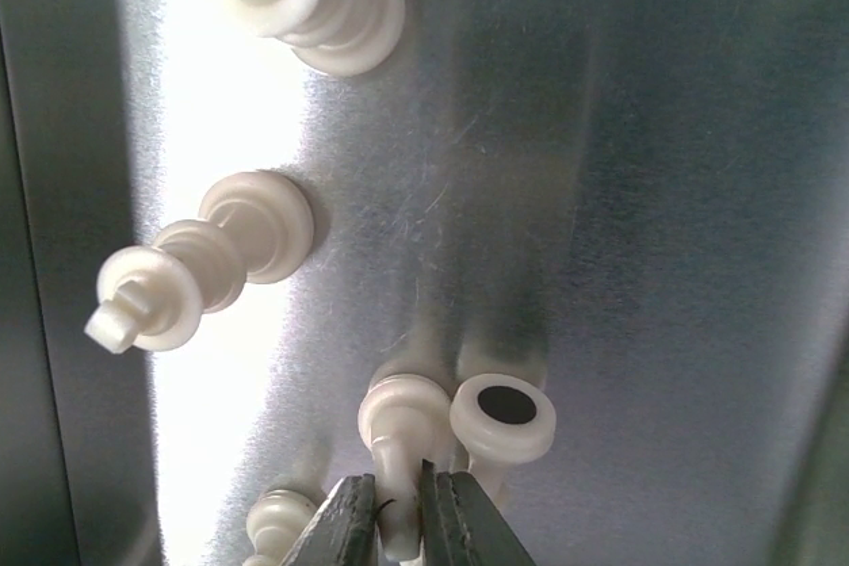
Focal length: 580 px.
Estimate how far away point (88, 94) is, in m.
0.098
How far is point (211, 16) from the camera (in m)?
0.091
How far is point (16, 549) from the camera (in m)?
0.118
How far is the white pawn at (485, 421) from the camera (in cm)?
10.0
